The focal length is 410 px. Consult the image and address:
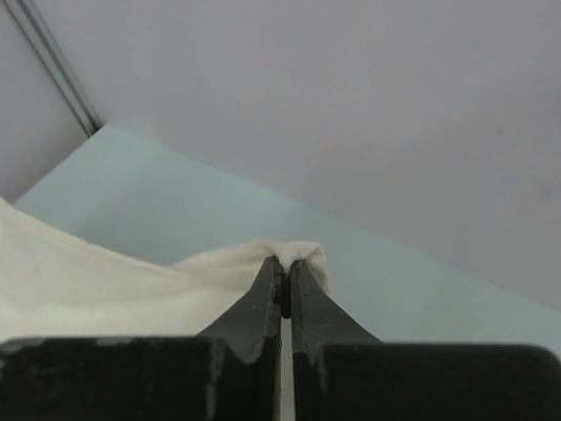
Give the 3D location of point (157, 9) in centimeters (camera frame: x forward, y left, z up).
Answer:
(45.5, 13.5, 22.1)

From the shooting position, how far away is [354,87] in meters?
0.382

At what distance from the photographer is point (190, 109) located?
561mm

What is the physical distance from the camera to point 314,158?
48.8 centimetres

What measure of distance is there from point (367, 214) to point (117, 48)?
0.397 metres

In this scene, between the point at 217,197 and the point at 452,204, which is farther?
the point at 217,197

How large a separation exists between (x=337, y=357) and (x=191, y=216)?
1.882ft

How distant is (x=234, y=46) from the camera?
16.93 inches

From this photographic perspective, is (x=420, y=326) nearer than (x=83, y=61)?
Yes

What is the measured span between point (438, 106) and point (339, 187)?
17.9 centimetres

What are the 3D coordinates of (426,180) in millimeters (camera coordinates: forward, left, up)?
(414, -149, 31)

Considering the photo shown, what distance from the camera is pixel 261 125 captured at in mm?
501

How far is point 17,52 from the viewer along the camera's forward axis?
635 millimetres

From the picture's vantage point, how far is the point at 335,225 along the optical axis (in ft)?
1.816

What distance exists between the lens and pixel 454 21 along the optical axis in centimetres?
29.1

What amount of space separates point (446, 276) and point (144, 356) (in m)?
0.508

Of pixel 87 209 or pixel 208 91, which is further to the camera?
pixel 87 209
